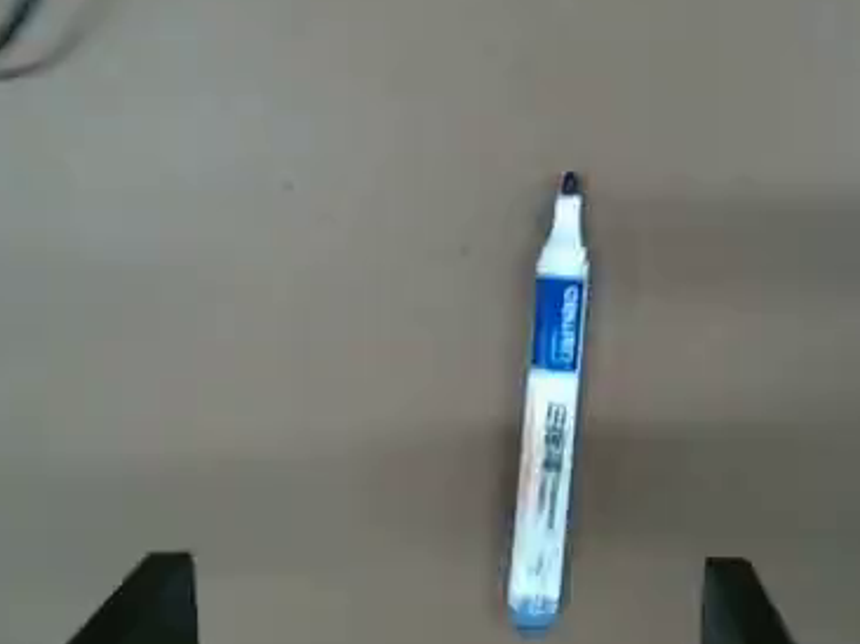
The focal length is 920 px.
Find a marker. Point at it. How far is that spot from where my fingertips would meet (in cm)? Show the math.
Where the fingertips would meet: at (453, 574), depth ≈ 15.6 cm
Marker: at (546, 410), depth ≈ 26.8 cm
Ahead = object depth - fingertip depth = 26.8 - 15.6 = 11.2 cm
Right of the fingertips ≈ 2.1 cm
Down from the fingertips ≈ -1.2 cm
Total distance = √(ahead² + right² + down²) = √(11.2² + 2.1² + (-1.2)²) = 11.5 cm
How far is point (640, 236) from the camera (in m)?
0.273
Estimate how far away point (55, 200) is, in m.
0.275
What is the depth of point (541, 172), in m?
0.272
